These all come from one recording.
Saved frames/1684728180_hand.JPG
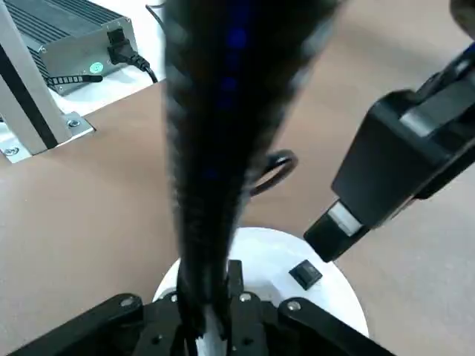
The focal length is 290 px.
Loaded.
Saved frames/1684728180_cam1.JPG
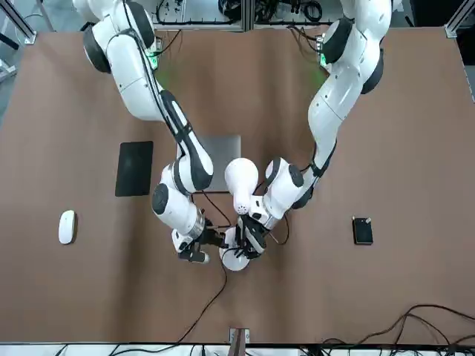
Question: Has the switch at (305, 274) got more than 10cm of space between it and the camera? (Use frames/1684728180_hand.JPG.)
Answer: Yes.

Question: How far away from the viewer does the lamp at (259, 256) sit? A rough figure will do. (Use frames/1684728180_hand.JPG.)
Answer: The lamp at (259, 256) sits 21cm from the camera.

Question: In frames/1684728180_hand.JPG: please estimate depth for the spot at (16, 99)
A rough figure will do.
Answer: The spot at (16, 99) lies at roughly 23cm from the camera.

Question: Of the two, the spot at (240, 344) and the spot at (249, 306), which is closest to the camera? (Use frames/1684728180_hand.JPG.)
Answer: Looking at the spot at (240, 344) and the spot at (249, 306), what sits nearer the lens is the spot at (240, 344).

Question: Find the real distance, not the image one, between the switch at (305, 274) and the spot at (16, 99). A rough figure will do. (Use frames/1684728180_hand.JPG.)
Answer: The estimated distance from the spot at (16, 99) to the switch at (305, 274) is 26cm.

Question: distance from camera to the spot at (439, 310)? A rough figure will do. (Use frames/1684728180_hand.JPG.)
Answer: The spot at (439, 310) has a depth from the camera of 20cm.

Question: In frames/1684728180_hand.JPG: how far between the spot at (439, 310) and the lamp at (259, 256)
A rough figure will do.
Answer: Going straight from the spot at (439, 310) to the lamp at (259, 256) covers 13cm.

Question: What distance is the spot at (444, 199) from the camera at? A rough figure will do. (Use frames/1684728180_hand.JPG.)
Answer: As far as I can tell, the spot at (444, 199) is 27cm from the camera.

